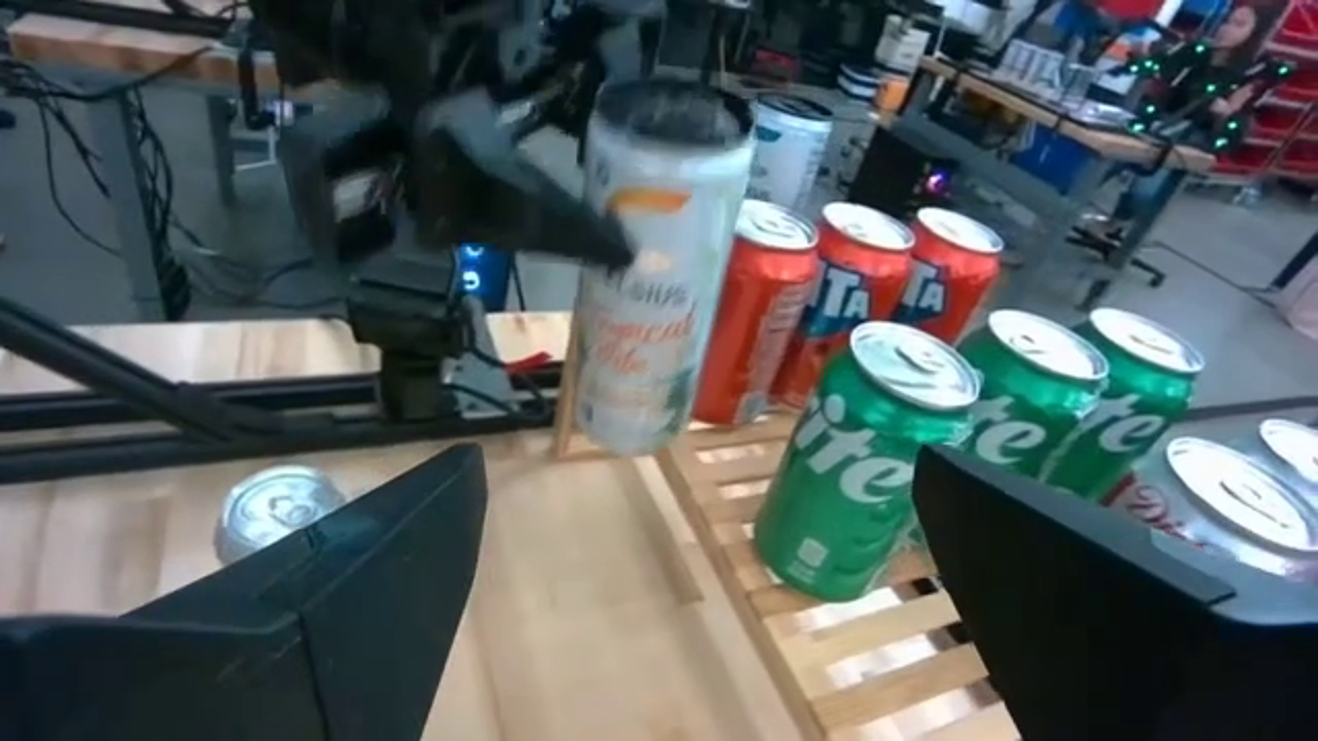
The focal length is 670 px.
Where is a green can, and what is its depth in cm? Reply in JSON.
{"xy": [894, 394], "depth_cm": 25.1}
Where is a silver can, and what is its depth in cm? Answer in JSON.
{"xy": [285, 495], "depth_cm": 35.3}
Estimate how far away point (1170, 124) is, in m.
2.916
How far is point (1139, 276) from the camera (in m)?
3.864
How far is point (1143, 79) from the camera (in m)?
3.035
